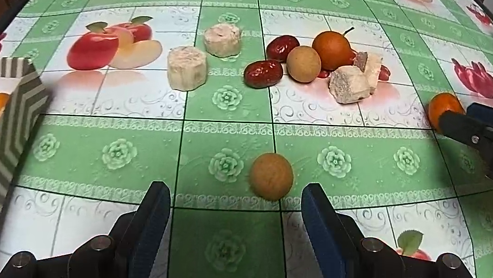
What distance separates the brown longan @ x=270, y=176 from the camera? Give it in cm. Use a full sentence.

The estimated depth of the brown longan @ x=270, y=176 from the camera is 14.2 centimetres.

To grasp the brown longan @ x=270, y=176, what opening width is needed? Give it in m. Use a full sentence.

To fit around the brown longan @ x=270, y=176, the fingers should spread 0.024 metres.

